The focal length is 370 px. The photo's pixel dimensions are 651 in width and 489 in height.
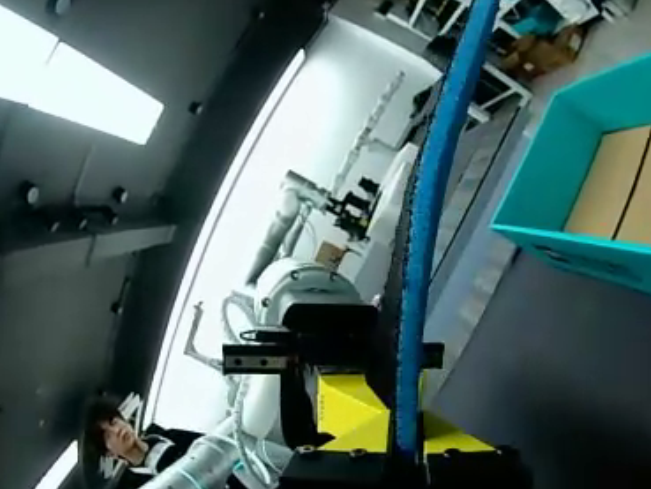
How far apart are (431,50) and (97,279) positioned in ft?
16.115

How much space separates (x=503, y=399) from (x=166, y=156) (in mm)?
4682

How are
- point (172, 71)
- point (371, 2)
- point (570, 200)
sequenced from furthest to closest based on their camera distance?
point (371, 2)
point (172, 71)
point (570, 200)

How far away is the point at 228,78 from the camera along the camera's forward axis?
14.890ft

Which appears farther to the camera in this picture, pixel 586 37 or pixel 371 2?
pixel 371 2

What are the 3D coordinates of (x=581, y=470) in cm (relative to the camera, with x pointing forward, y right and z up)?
(29.9, 28.9, -26.9)

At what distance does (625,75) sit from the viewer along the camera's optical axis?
14.54 inches

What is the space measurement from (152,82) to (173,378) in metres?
4.027

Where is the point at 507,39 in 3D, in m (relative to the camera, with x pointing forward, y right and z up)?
(3.677, 2.063, 2.609)

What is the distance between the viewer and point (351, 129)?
467.2cm

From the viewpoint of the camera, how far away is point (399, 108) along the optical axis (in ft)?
15.095

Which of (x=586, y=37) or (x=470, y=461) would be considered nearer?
(x=470, y=461)

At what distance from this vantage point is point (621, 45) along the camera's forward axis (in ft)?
5.803

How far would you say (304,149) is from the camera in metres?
4.730

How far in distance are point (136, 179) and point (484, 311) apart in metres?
4.197

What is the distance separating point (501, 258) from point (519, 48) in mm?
3301

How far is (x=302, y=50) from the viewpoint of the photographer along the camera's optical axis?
4.444 m

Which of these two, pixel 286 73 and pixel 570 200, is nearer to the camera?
pixel 570 200

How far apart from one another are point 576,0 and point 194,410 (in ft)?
22.519

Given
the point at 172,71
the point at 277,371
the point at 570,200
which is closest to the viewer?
the point at 277,371

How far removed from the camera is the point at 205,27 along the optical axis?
11.655ft

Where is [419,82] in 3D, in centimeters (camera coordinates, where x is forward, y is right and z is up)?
(453.9, 115.2, 220.5)

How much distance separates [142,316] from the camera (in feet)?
16.002
